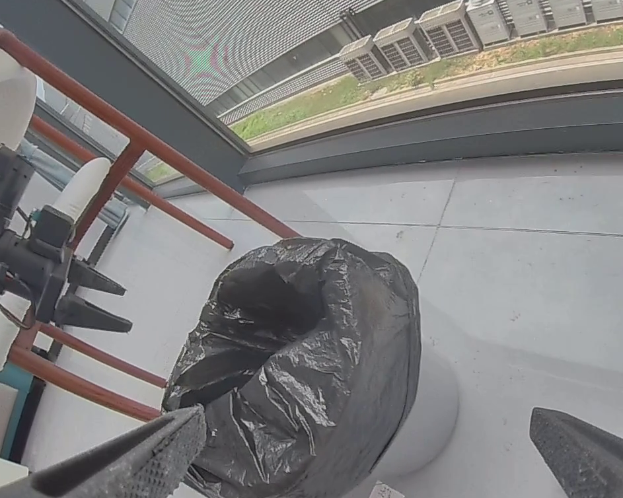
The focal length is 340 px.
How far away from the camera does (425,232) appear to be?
1.738 feet

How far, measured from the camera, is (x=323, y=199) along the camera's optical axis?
79.3 centimetres

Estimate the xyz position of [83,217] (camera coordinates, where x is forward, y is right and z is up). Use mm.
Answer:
(519, -376, 50)

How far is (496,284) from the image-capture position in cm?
40.1

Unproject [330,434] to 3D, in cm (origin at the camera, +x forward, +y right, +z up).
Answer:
(19.3, 0.9, -11.2)

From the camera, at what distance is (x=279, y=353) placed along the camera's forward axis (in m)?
0.25

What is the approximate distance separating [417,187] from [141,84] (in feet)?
2.80

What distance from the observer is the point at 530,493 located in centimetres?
25.4

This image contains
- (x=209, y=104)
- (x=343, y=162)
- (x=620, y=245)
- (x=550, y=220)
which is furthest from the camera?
(x=209, y=104)

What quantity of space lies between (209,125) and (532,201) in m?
0.95

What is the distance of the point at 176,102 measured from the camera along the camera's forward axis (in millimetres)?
985

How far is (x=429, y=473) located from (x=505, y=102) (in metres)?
0.56

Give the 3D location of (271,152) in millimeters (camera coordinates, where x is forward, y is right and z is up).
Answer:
(1044, -128, 297)

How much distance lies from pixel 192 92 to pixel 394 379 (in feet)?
3.42

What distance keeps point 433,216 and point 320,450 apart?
1.422ft

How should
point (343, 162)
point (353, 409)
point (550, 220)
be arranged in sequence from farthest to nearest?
point (343, 162)
point (550, 220)
point (353, 409)

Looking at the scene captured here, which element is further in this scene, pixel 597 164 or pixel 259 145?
pixel 259 145

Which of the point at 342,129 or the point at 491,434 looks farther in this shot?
the point at 342,129

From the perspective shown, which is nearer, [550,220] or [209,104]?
[550,220]

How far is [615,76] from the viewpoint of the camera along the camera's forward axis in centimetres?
33.5

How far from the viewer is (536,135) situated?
419 millimetres

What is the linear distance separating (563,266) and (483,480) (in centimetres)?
26.8

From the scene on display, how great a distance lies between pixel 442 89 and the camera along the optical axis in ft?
1.82
